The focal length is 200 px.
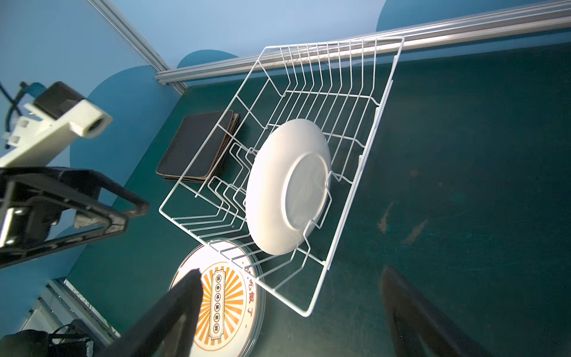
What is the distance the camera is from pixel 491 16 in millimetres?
344

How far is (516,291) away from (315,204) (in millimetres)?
266

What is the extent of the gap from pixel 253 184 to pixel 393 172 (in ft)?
0.892

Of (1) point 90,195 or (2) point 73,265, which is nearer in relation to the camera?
(1) point 90,195

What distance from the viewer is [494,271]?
265 millimetres

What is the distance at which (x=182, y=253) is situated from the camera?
1.520ft

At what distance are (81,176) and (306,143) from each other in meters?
0.232

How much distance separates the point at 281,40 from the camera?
0.559 metres

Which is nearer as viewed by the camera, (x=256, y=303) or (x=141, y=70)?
(x=256, y=303)

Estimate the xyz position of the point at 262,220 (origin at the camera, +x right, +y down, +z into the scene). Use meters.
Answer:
(-0.031, 0.067, 0.248)

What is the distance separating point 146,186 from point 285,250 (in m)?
0.567

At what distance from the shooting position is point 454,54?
0.440 m

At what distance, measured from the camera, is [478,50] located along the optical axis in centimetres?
42.0

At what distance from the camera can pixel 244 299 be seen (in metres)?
0.347

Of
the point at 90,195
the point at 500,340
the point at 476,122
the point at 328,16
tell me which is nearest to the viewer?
the point at 90,195

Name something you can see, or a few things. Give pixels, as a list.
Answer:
- black square plates [198,145]

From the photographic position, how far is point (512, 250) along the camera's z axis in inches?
10.54

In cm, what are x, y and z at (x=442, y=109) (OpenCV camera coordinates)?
(30.7, -9.7, 39.3)
